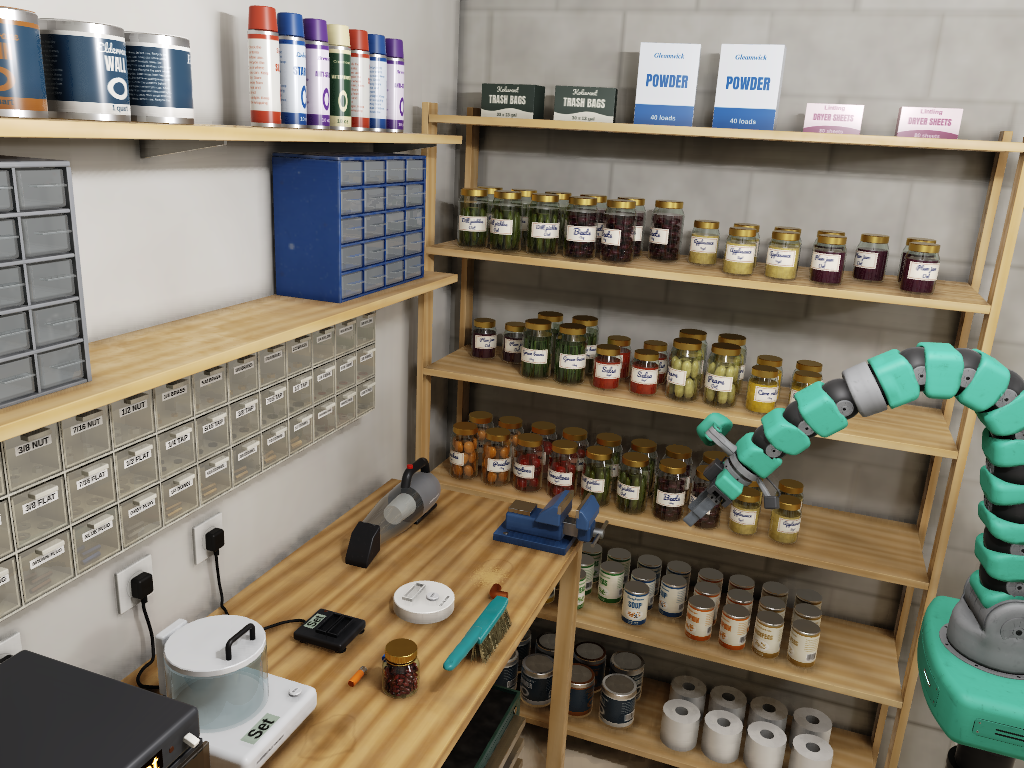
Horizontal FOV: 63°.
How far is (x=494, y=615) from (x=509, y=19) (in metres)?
1.704

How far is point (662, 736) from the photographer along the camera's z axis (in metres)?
2.513

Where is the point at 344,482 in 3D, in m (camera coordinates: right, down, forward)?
(-0.451, 0.265, 2.230)

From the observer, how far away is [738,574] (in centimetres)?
253.3

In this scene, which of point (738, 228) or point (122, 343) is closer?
point (122, 343)

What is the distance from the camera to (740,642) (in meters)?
2.327

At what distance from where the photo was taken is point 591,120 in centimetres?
220.3

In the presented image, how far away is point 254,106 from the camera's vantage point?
150.4cm

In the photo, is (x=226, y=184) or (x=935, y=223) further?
(x=935, y=223)

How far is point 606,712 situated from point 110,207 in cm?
200.8

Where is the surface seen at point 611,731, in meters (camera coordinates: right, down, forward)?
(0.306, 1.069, 2.550)

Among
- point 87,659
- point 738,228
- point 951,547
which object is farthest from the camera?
point 951,547

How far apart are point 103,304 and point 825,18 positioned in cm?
185.4

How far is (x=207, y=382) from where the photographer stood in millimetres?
1533

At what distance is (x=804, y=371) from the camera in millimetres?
2136

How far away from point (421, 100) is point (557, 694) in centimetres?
171.8

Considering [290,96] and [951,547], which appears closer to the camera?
[290,96]

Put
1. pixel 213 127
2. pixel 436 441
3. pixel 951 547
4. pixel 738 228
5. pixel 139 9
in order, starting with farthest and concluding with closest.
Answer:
pixel 436 441 → pixel 951 547 → pixel 738 228 → pixel 139 9 → pixel 213 127

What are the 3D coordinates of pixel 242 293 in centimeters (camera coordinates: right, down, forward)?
(-55.7, -18.7, 171.2)

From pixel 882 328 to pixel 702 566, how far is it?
91.7 centimetres

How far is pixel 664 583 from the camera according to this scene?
246.6 cm

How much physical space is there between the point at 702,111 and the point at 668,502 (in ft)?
3.564

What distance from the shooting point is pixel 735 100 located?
206.1 cm
